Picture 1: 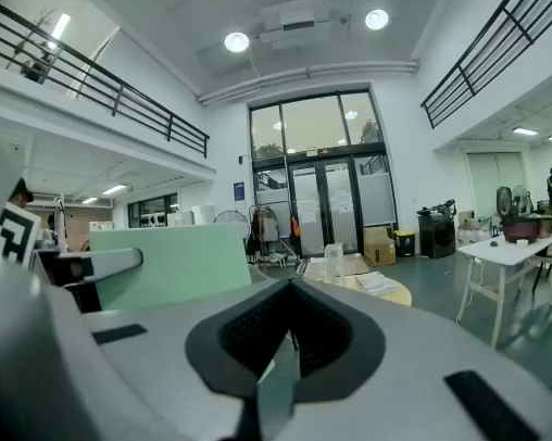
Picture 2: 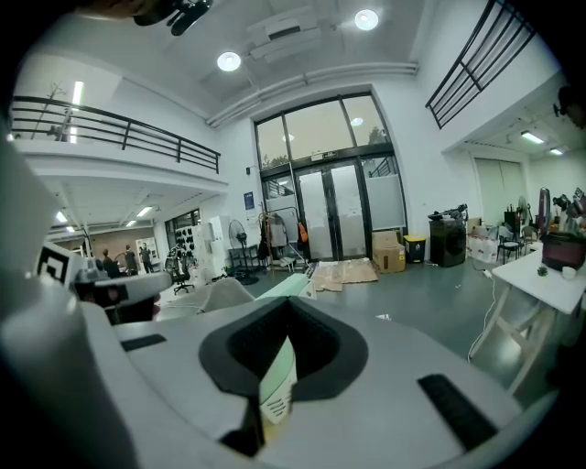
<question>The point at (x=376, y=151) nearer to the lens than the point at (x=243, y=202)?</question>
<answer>Yes</answer>
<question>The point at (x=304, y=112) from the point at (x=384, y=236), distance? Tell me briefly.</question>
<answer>Approximately 12.3 feet.</answer>
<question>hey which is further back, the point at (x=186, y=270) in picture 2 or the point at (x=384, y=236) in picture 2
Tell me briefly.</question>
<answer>The point at (x=186, y=270) in picture 2 sits farther back.</answer>
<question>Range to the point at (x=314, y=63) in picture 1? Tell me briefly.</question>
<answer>The camera is 10.2 feet from the point at (x=314, y=63) in picture 1.</answer>
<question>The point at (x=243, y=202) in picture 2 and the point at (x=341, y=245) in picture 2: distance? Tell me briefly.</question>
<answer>That's roughly 8.9 feet.</answer>
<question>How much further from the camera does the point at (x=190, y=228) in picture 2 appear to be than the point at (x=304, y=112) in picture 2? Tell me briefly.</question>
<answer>The point at (x=190, y=228) in picture 2 is farther by 5.5 feet.</answer>
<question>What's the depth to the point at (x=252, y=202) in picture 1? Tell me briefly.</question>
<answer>Maybe 12.9 feet.</answer>
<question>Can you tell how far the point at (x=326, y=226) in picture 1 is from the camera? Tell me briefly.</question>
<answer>Its depth is about 12.2 feet.</answer>
